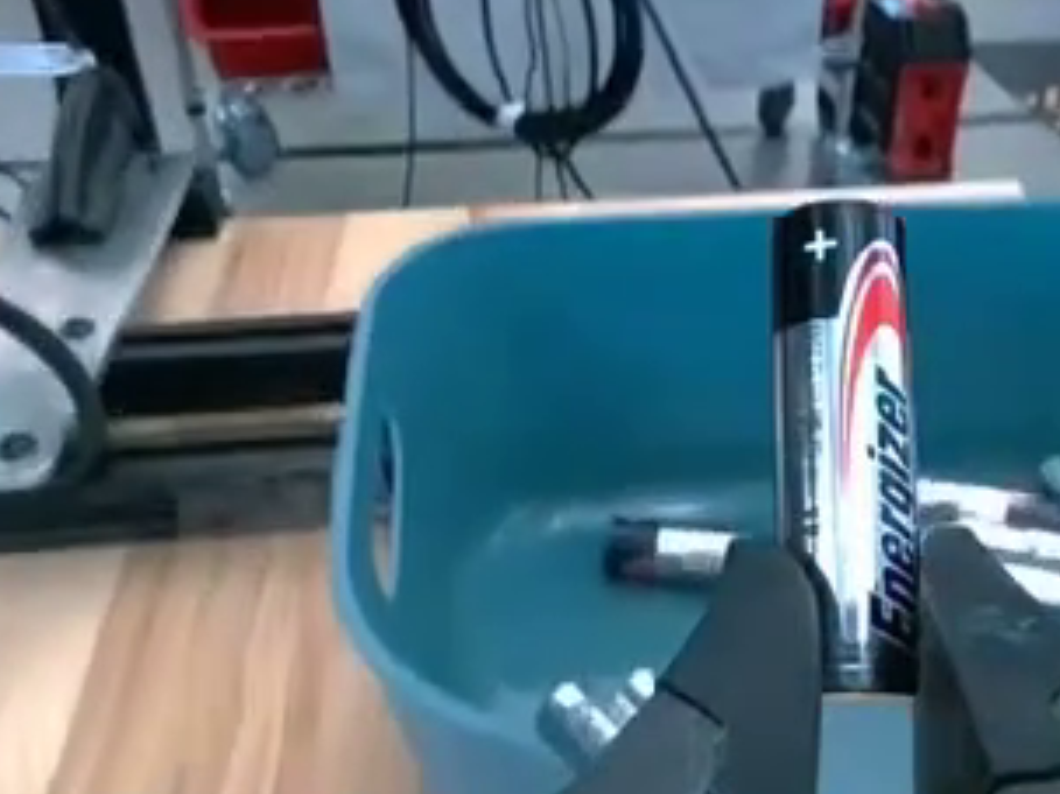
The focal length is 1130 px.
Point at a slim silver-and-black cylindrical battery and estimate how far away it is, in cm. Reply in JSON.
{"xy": [841, 253], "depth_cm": 11.5}
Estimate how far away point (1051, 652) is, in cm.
8.0
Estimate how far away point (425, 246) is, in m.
0.240
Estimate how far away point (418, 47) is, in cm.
112.6
